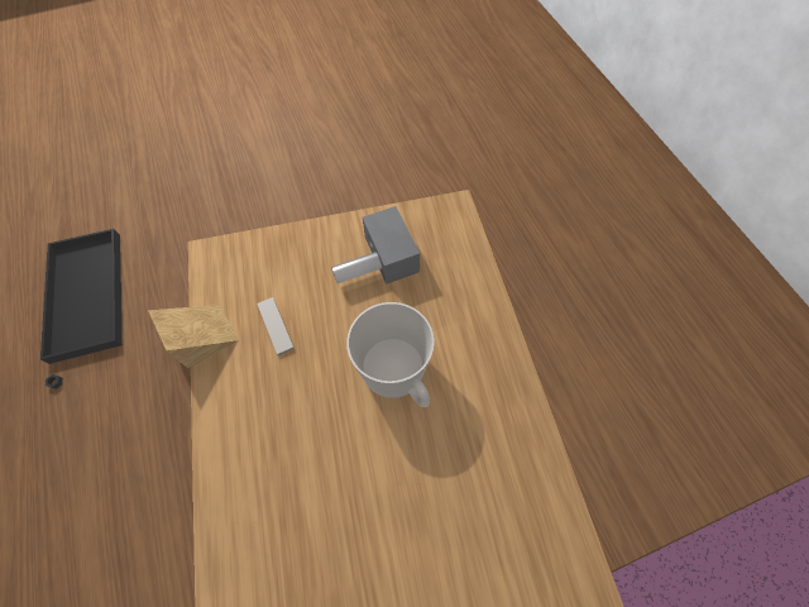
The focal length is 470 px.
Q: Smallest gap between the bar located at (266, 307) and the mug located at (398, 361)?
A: Roughly 3.7 in
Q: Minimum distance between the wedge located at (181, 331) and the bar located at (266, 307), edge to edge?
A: Roughly 1.6 in
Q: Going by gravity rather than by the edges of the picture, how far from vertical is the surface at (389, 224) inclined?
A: Roughly 90 degrees
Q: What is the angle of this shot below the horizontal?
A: Roughly 63 degrees
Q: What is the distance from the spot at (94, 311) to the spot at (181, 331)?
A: Roughly 6.5 in
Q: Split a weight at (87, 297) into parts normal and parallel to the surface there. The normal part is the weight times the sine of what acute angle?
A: Roughly 90 degrees
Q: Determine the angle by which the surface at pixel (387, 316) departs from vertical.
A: Roughly 6 degrees
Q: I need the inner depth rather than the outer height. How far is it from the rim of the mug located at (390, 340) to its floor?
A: Roughly 3.3 in
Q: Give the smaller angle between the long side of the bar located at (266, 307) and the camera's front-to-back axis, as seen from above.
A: Roughly 25 degrees
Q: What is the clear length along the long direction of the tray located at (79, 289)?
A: Roughly 7.1 in
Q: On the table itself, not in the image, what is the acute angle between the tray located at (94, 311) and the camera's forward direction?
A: Roughly 15 degrees
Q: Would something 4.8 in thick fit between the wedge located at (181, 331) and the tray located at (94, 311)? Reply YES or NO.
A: NO
